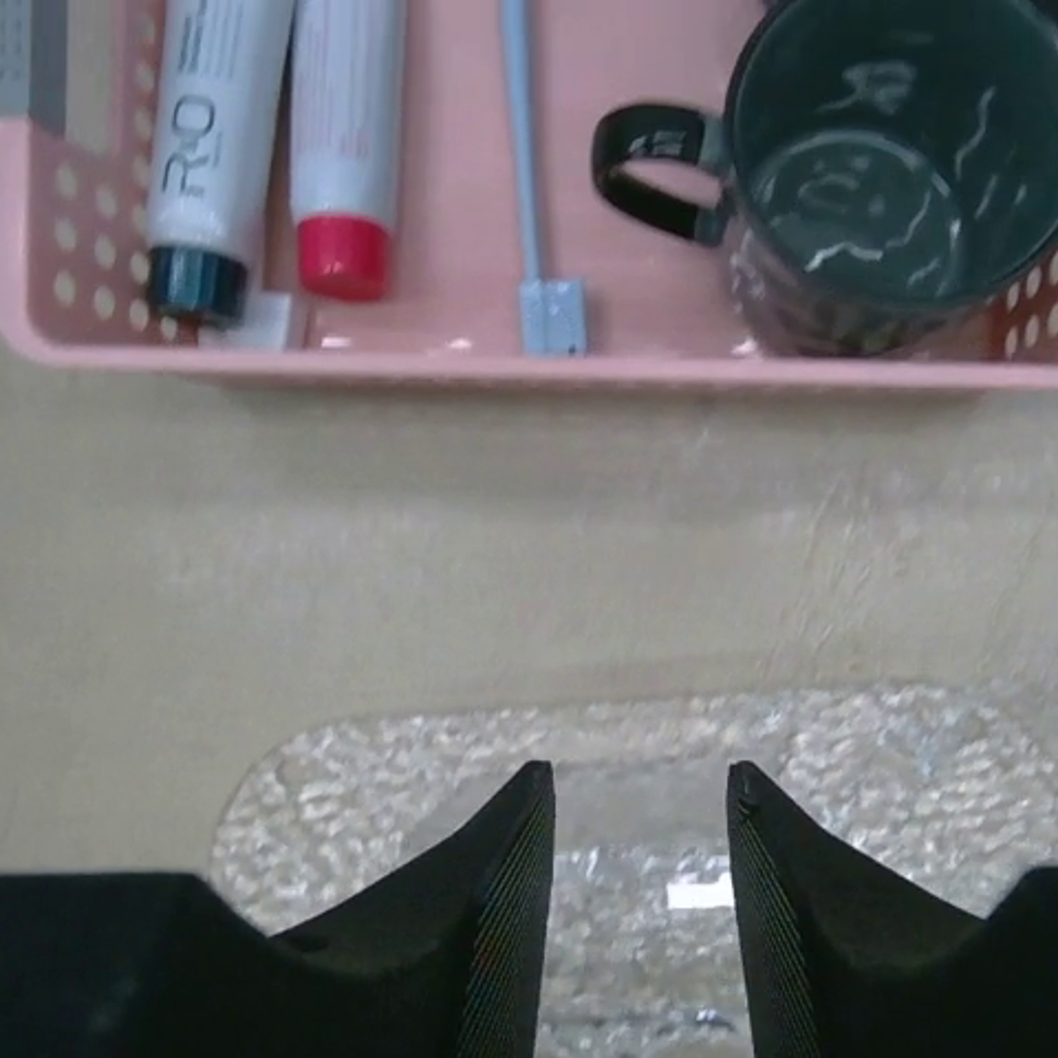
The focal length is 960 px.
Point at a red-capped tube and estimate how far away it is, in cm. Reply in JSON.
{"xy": [344, 133], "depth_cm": 29.5}
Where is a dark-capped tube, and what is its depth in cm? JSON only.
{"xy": [208, 155], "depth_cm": 28.2}
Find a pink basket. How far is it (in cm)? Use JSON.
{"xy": [36, 331], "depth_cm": 24.5}
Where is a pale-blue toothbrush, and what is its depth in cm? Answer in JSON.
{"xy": [525, 133], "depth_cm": 31.3}
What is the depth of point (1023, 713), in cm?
31.8
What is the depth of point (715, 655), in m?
0.322
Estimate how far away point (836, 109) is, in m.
0.290
